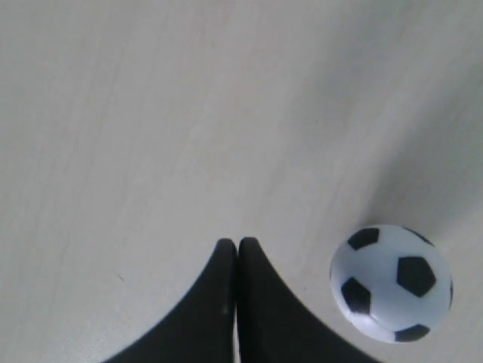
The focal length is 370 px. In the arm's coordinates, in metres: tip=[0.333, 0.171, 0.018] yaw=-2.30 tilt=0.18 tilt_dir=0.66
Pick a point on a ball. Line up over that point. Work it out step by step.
Ball: at (391, 281)
Spot straight below the gripper: (249, 229)
Error right in the image ~ 0.044 m
Error up in the image ~ 0.007 m, ignoring height (the point only appears below the landing spot because of the viewpoint)
Image right, in the arm's axes = (cos(yaw), sin(yaw)) = (cos(-2.30), sin(-2.30)) = (-0.666, -0.746)
Image up, in the arm's axes = (-sin(yaw), cos(yaw)) = (0.746, -0.666)
Move = error right * image right + error up * image up = 0.044 * (-0.666, -0.746) + 0.007 * (0.746, -0.666) = (-0.024, -0.037) m
Goal = tip + move = (0.333, 0.171) + (-0.024, -0.037) = (0.309, 0.134) m
Length of the move = sqrt((-0.024)**2 + (-0.037)**2) = 0.044 m
Lined up before the move (within 0.02 m)? 0.044 >= 0.02, so no
